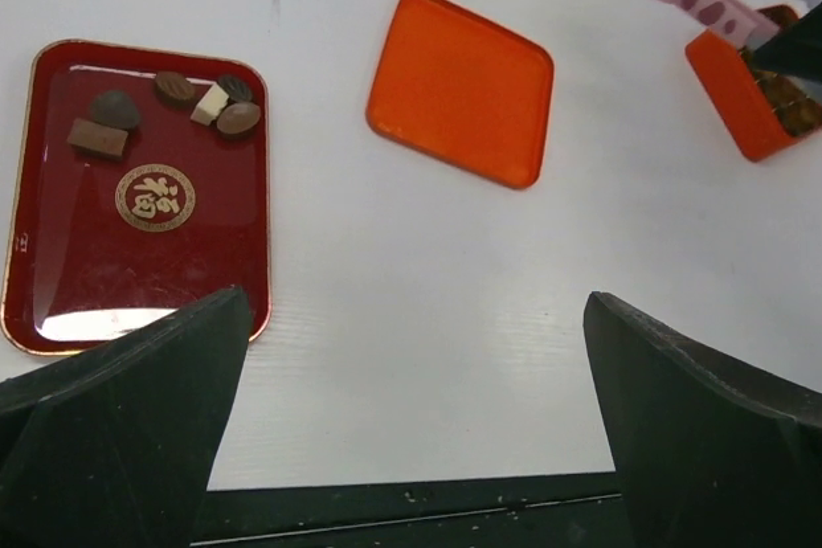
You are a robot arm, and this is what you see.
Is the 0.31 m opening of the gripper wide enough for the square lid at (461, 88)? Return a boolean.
True

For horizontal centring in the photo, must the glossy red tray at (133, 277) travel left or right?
Right.

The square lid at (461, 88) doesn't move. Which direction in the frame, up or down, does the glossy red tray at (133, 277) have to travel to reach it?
Up.

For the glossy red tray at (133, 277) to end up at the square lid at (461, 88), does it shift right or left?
Right.

